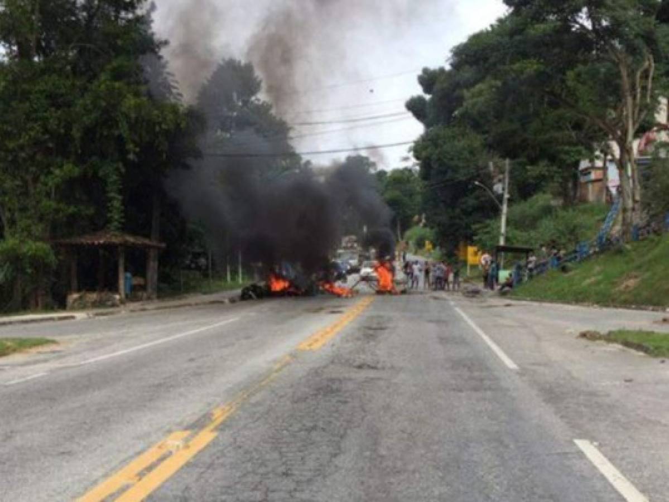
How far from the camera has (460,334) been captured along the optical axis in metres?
16.1

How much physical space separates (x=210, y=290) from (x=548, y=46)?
2238 centimetres

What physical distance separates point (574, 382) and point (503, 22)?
47363 mm

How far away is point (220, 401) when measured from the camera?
26.7 feet

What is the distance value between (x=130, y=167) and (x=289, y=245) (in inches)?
382

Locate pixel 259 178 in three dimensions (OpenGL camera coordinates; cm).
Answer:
(-409, 392, -4281)

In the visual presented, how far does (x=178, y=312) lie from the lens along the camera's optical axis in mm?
26562

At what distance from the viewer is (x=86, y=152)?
3162cm

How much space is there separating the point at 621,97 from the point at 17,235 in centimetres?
2490

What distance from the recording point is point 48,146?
30.6 meters

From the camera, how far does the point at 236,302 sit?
110ft

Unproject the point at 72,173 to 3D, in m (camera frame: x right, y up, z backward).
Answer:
(-9.88, 2.92, -29.78)

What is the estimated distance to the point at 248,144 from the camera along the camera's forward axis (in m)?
40.2

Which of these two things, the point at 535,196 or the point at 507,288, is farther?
the point at 535,196

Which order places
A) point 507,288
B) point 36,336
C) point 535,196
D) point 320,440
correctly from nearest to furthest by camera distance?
point 320,440, point 36,336, point 507,288, point 535,196

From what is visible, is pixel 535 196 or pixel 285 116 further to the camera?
pixel 535 196

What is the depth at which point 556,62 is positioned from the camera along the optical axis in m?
32.6

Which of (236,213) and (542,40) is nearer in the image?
(542,40)

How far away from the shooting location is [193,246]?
46.5 meters

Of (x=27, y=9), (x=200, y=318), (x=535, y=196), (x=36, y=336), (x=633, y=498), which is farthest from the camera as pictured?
(x=535, y=196)

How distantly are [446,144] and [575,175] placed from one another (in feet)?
34.1

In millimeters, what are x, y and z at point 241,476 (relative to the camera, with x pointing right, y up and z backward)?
(-628, -1530, -5348)

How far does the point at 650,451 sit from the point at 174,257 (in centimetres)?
3677
